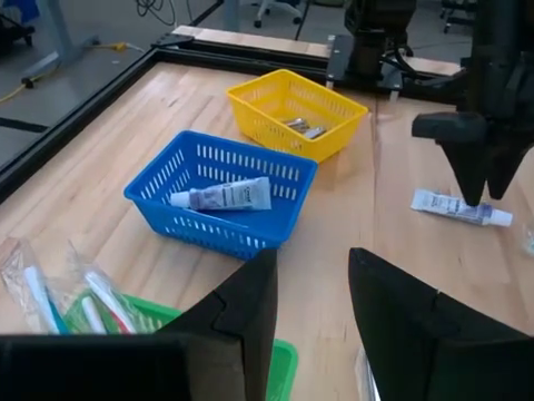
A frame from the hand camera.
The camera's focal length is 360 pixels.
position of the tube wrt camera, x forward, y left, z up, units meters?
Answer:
(0.399, -0.199, -0.006)
